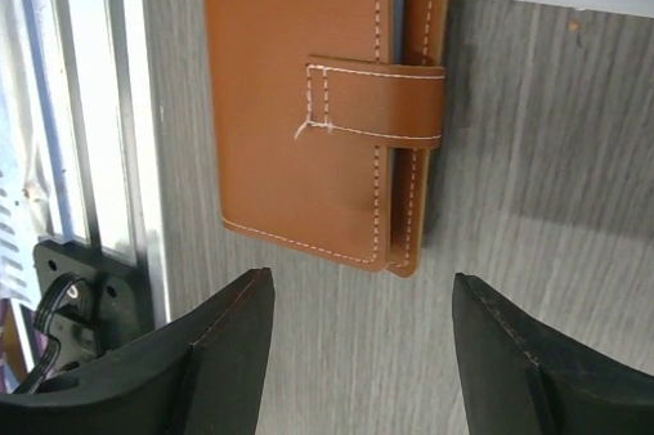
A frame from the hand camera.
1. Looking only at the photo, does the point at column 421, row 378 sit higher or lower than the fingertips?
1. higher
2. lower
2.
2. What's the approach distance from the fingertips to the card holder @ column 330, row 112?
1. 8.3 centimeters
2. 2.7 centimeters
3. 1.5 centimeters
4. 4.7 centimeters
4.
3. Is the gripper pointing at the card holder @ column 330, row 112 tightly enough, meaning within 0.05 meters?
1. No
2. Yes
2.
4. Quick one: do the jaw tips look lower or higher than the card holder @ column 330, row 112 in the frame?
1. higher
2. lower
2.
